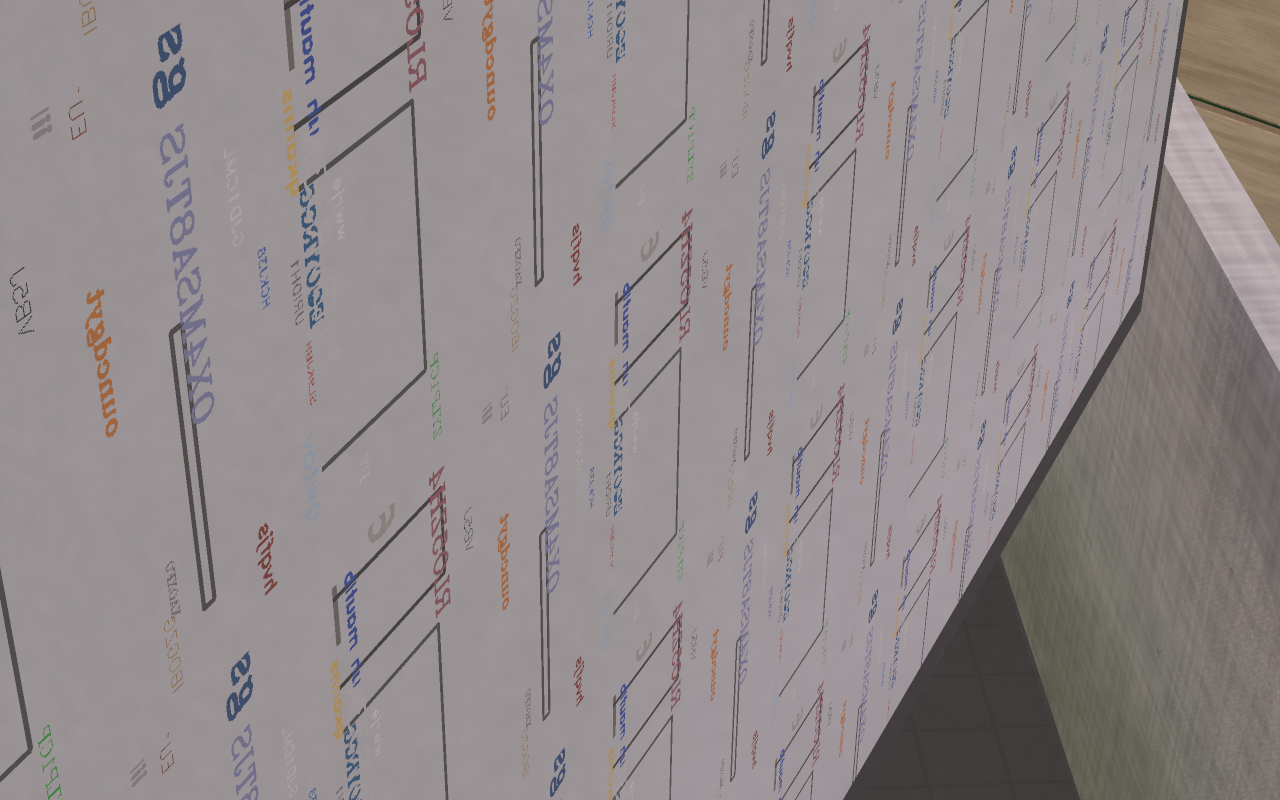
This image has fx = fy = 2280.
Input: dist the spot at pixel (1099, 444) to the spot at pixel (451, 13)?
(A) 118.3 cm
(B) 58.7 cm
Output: B
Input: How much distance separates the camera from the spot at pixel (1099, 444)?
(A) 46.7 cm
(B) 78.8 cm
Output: B
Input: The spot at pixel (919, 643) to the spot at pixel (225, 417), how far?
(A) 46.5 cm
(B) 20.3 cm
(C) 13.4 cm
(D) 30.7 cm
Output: D
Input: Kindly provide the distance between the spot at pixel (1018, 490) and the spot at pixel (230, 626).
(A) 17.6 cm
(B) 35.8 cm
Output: B
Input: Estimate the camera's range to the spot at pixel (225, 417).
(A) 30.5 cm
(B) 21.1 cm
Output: B
